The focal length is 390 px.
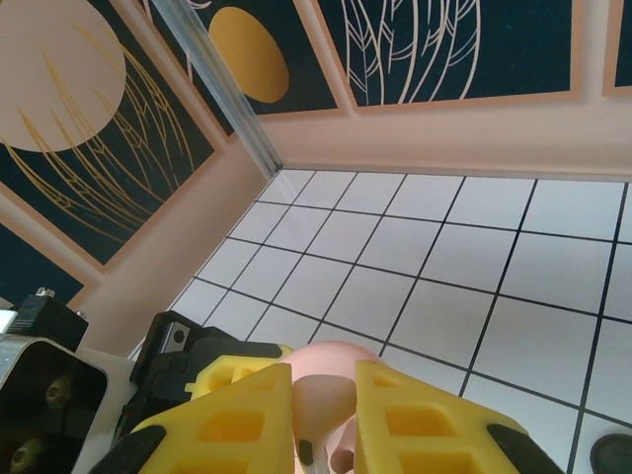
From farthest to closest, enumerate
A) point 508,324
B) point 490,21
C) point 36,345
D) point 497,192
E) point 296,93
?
1. point 296,93
2. point 497,192
3. point 490,21
4. point 508,324
5. point 36,345

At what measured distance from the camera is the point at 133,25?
644mm

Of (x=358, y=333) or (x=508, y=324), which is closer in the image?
(x=508, y=324)

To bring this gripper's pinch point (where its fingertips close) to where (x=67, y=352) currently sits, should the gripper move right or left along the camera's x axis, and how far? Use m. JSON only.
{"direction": "left", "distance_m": 0.081}

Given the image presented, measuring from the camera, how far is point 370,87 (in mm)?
615

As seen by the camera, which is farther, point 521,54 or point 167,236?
point 167,236

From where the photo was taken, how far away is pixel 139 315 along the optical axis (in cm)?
71.4

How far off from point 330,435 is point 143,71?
734mm

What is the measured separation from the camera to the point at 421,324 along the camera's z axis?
1.533 feet

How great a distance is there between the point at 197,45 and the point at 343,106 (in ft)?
0.98

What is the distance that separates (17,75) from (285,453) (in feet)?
2.25

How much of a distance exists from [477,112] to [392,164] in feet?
0.60

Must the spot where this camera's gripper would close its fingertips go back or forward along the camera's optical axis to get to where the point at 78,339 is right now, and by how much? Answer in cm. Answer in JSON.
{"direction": "forward", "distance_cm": 4.6}

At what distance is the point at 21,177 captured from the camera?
0.56 m

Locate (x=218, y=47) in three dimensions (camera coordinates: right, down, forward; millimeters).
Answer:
(-182, -362, 727)

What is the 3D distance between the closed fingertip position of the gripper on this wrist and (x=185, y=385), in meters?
0.08

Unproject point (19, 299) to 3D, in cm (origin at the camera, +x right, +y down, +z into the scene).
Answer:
(-44.2, 8.7, 57.6)

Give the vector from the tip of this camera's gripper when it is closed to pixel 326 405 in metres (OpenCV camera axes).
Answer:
(0.000, 0.004, -0.002)

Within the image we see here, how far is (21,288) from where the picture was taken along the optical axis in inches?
22.67

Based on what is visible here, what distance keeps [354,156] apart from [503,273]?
0.39m

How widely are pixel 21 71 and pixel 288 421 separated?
2.248ft

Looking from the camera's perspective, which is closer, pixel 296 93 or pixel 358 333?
pixel 358 333

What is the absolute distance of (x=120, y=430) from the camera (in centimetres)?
14.9

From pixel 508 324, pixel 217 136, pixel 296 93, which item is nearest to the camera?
pixel 508 324

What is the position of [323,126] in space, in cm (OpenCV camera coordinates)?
(1.5, -21.7, 74.0)

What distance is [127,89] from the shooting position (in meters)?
0.65

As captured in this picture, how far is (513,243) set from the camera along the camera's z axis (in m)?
0.49
